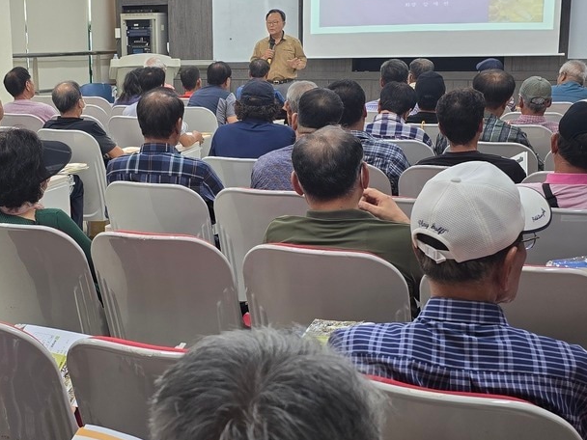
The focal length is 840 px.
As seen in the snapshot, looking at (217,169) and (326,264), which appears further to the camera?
(217,169)

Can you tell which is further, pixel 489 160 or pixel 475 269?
pixel 489 160

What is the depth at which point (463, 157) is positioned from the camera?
3.86 meters

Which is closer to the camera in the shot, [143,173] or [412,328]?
[412,328]

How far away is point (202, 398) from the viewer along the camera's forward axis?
2.87 ft

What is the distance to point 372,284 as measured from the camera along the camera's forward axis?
2.41 metres

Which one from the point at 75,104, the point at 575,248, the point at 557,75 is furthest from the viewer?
the point at 557,75

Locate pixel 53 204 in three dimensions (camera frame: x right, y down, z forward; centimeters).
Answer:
(-130, -9, 441)

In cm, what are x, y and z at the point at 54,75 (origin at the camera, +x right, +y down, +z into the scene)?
(-372, -226, 1269)

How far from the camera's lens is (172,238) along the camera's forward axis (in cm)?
265

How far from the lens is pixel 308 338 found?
984 millimetres

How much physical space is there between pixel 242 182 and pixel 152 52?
9316 mm

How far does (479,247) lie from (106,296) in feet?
5.25

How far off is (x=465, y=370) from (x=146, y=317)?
5.04ft

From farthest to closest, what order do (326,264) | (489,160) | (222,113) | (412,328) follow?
(222,113) → (489,160) → (326,264) → (412,328)

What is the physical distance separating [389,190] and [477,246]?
242cm

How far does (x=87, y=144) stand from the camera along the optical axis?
207 inches

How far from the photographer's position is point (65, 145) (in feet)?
16.4

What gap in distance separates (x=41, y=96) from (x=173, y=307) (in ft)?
34.3

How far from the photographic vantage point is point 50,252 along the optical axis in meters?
2.68

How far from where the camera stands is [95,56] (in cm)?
1367

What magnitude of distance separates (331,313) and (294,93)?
3620 mm

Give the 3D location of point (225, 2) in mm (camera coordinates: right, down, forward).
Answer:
(-1074, -3400, 13042)
